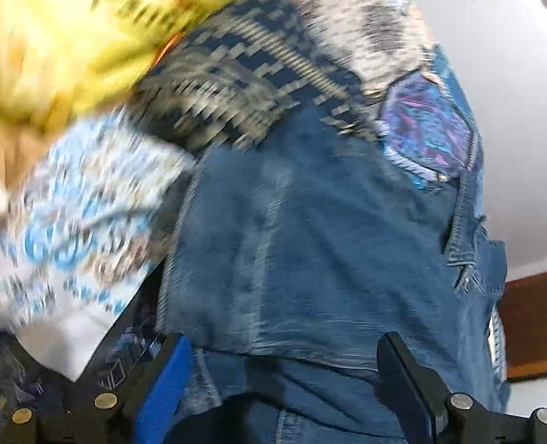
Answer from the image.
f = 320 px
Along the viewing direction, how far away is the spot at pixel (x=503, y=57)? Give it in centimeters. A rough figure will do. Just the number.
99
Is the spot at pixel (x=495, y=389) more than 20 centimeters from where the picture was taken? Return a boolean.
True
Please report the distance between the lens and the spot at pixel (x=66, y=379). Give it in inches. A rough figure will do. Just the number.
4
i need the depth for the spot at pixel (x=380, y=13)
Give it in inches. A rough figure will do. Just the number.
16
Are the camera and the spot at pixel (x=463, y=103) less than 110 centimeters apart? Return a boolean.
True
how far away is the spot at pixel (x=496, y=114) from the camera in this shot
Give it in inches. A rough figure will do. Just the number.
47
